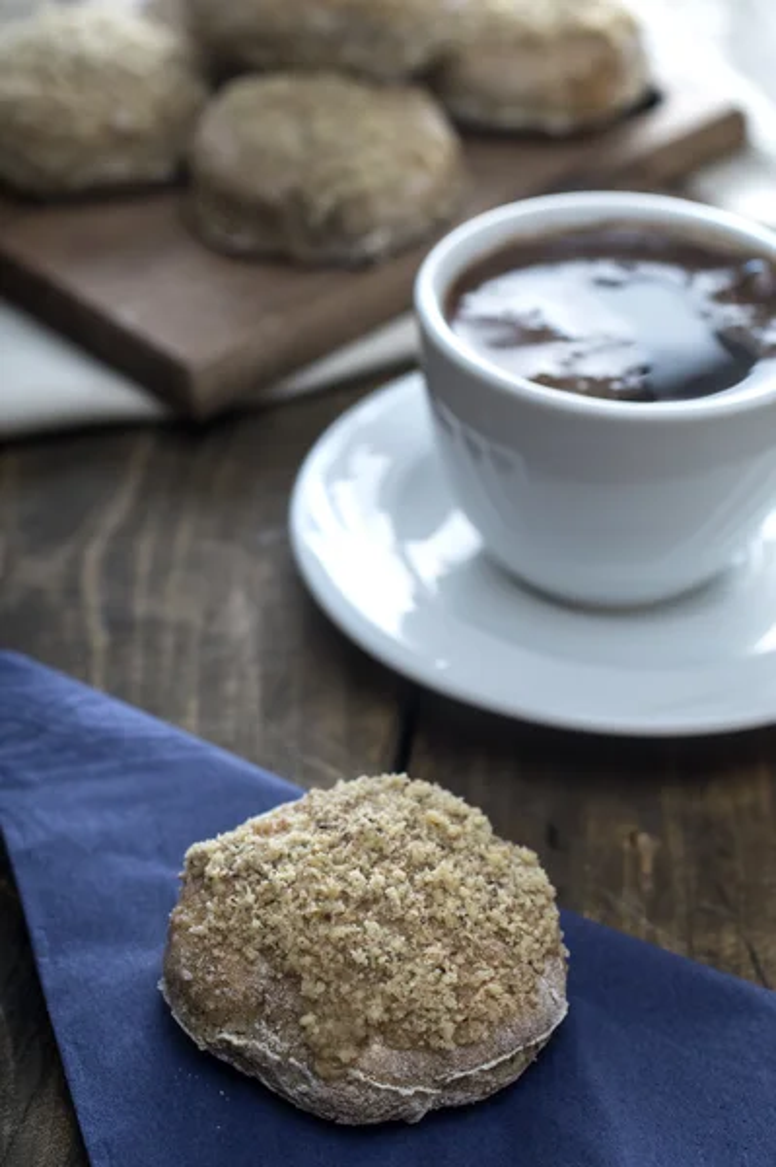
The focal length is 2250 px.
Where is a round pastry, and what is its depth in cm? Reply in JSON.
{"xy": [370, 952], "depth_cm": 39.5}
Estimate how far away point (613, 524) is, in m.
0.481
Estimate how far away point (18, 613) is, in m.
0.527
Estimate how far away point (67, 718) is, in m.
0.474
